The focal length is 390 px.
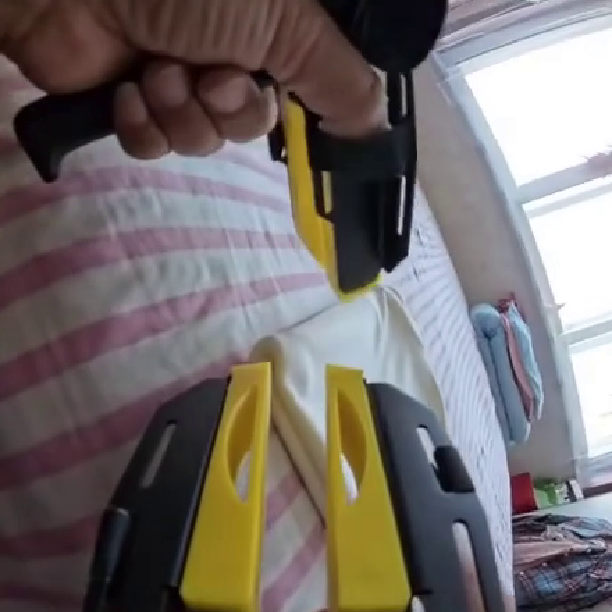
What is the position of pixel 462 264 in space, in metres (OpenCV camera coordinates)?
(0.933, -0.264, 2.248)

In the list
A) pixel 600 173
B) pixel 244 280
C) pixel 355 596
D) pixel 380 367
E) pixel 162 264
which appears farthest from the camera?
pixel 600 173

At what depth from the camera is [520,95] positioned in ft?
6.968

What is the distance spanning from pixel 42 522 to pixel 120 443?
6.9 centimetres

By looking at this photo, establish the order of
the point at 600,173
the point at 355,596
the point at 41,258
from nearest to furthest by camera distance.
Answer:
1. the point at 355,596
2. the point at 41,258
3. the point at 600,173

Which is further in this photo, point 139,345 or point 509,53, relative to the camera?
point 509,53

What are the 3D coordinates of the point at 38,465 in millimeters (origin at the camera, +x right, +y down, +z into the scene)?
(-138, 76, 160)

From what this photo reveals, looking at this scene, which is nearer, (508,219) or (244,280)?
(244,280)

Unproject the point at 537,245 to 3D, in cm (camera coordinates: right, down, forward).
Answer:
(142.2, -41.4, 218.6)

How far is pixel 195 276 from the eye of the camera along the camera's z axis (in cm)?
24.1

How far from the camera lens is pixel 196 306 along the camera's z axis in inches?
9.15

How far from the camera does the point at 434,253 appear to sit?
146.7 centimetres

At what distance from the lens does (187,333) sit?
0.220 meters

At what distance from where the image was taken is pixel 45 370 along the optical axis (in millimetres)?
166

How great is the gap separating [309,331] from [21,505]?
9.72 inches

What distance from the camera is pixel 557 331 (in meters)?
2.167

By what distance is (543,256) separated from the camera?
2.254 meters

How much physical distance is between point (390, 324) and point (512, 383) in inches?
60.69

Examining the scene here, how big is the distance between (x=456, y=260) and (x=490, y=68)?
1.316 m

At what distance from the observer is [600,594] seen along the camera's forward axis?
111.9 cm

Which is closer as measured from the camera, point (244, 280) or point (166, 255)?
point (166, 255)

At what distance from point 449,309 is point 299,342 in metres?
1.160

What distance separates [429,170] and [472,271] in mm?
657
